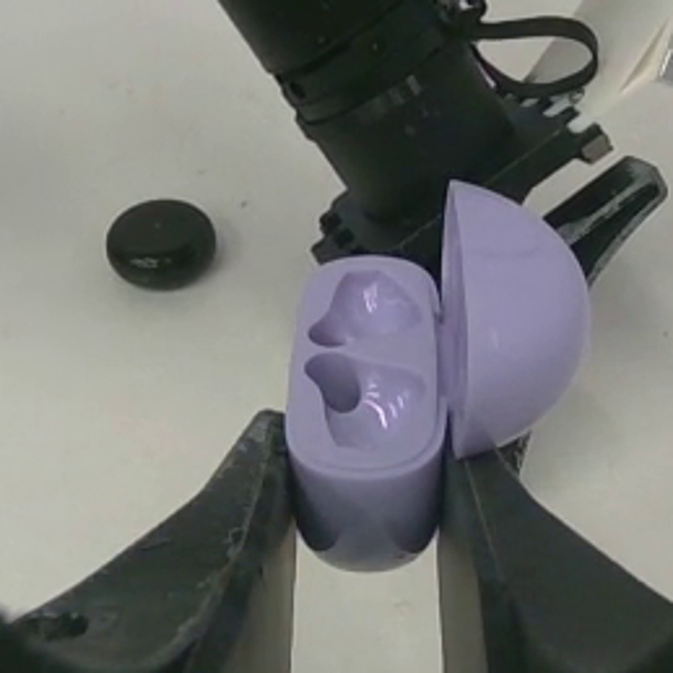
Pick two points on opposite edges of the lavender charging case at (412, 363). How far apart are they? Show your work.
Physical span ≈ 4.6 cm
Opposite edges: (297, 490), (542, 221)
Span in the image = √((542 - 297)² + (490 - 221)²) = 364 px
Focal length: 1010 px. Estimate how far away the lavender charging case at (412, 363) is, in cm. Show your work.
Depth = focal length × physical span / span in the image = 1010 × 4.6 / 364 = 12.8 cm
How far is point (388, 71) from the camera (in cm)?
29.2
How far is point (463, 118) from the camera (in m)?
0.304
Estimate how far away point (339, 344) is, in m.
0.142
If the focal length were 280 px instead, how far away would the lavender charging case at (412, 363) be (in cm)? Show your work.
Depth = focal length × physical span / span in the image = 280 × 4.6 / 364 = 3.5 cm
